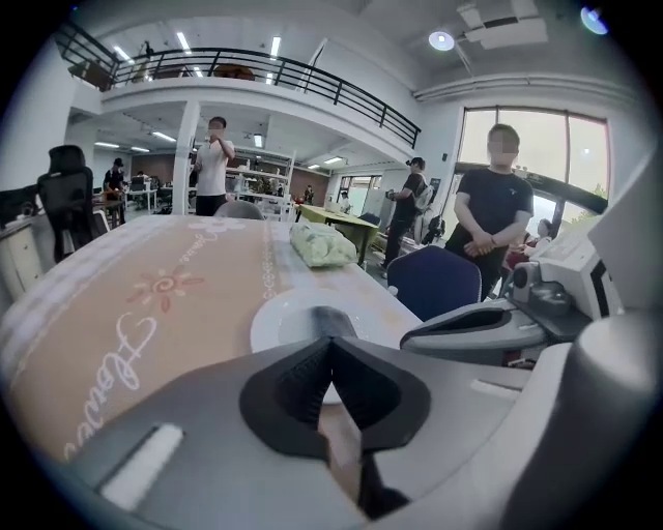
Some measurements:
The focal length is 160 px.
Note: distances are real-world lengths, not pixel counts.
[request] So how far is point <214, 255> from point <428, 280>? Tell me briefly.
[reply] The distance is about 72.7 cm.
[request] How much greater is the camera distance to point <416, 135> than to point <375, 131>? Tell me briefly.
[reply] 56.1 cm behind.
[request] Between point <436, 264> and point <325, 155>, how much farther out is the latter? Tell me briefly.
[reply] My estimate is 362.3 cm.
[request] How far is point <416, 135> to point <304, 304>? Tell me briefly.
[reply] Approximately 536.9 cm.
[request] Could you work out the distance between point <436, 264> and point <375, 131>? Tell me briefly.
[reply] 362.4 cm or so.
[request] Is point <214, 255> set back farther from the camera than point <304, 304>? Answer yes or no.
[reply] Yes
